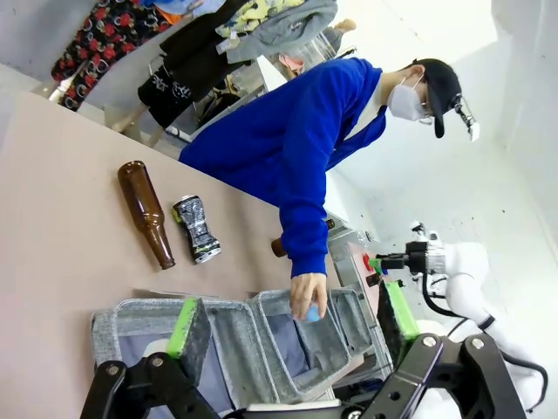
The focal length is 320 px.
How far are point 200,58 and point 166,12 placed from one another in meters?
0.487

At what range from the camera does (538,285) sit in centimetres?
222.6

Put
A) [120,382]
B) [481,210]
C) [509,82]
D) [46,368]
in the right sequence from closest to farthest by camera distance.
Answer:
1. [120,382]
2. [46,368]
3. [509,82]
4. [481,210]

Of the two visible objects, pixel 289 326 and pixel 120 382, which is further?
pixel 289 326

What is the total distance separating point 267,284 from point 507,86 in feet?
8.872

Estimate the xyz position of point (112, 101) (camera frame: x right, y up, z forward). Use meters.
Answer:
(-1.045, 0.703, 1.705)

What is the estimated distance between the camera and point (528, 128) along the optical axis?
212.7 cm

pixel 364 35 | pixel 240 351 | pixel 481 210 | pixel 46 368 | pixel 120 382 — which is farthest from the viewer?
pixel 481 210

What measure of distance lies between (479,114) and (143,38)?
2.677 metres

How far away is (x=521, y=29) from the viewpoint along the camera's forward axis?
1.444 meters

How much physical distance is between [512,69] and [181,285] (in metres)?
2.767

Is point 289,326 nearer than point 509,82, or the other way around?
point 289,326

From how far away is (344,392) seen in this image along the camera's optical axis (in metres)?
2.214

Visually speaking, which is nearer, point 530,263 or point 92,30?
point 92,30

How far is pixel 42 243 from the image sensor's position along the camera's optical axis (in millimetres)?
344

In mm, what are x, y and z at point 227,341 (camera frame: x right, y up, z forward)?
(-96, -236, 550)

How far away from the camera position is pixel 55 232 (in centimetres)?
36.9

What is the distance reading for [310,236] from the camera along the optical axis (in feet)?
2.190

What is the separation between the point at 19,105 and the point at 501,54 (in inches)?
106.31

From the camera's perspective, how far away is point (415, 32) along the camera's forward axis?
1618mm

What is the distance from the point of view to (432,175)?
3166 mm

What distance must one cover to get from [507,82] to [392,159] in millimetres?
1334

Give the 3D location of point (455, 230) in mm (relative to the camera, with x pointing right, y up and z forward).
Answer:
(1800, -170, 2883)
